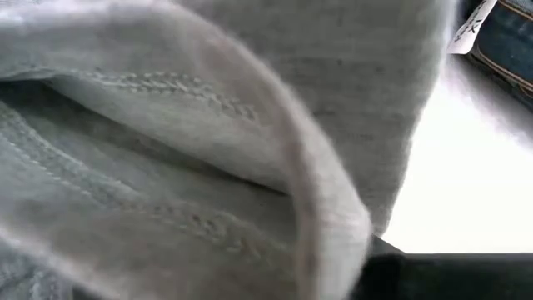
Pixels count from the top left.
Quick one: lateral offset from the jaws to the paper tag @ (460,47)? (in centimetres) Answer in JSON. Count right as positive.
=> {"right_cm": 15.3}
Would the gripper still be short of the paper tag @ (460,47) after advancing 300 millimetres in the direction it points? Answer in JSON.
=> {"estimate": false}
